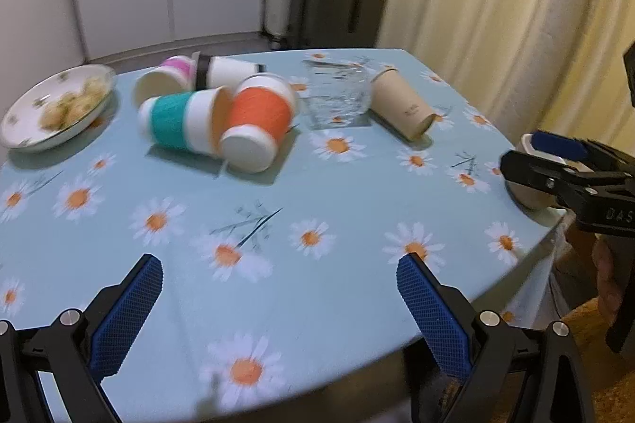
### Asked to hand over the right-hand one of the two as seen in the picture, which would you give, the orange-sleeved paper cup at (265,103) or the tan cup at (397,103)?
The tan cup.

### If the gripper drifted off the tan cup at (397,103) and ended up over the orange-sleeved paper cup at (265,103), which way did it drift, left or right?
Left.

